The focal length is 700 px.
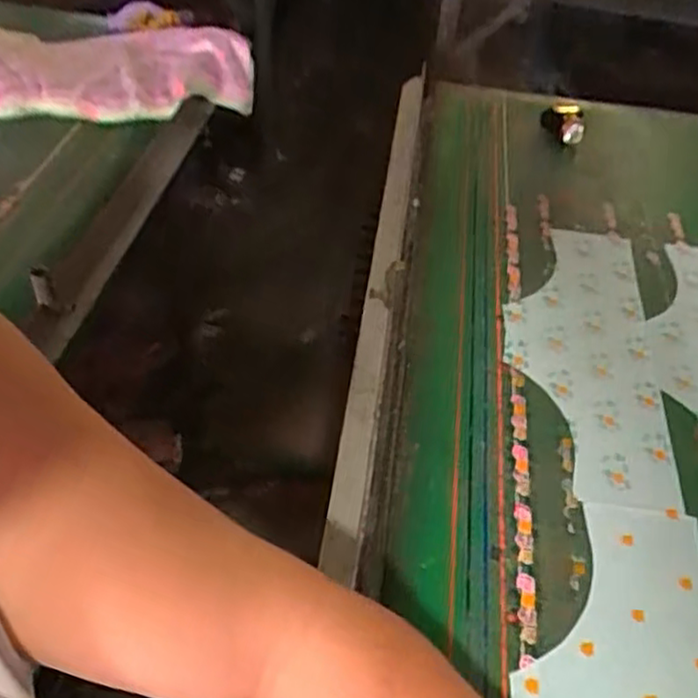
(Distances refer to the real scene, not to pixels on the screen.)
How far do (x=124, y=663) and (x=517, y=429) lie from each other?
0.527m

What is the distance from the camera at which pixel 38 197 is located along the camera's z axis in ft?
4.661

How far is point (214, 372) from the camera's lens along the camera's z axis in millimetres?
1962

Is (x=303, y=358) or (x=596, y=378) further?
(x=303, y=358)

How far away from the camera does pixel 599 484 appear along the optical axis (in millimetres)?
701

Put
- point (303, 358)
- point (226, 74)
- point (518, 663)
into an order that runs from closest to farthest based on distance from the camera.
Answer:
1. point (518, 663)
2. point (226, 74)
3. point (303, 358)

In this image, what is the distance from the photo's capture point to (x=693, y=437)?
2.459 feet

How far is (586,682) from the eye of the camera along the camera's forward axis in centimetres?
56.4

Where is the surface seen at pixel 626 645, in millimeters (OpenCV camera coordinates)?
(242, 259, 589)

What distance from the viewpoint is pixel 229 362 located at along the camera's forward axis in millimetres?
1941

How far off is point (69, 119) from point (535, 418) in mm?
881

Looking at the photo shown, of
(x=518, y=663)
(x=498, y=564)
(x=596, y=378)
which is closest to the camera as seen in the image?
(x=518, y=663)

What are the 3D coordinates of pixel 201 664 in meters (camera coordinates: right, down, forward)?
(-0.068, 0.146, 0.321)

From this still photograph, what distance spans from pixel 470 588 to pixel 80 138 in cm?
115.5

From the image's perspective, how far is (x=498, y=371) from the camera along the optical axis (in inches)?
31.64

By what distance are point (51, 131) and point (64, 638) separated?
40.80 inches

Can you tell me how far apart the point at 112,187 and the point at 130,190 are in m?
0.040

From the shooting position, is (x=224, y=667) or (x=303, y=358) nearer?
(x=224, y=667)

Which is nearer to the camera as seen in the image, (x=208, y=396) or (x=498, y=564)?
(x=498, y=564)

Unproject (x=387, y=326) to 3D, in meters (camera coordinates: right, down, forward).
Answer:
(0.047, -0.026, 0.847)

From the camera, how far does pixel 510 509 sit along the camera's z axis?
678 millimetres

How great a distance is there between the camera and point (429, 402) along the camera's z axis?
2.617ft

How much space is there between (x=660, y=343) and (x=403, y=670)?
630mm
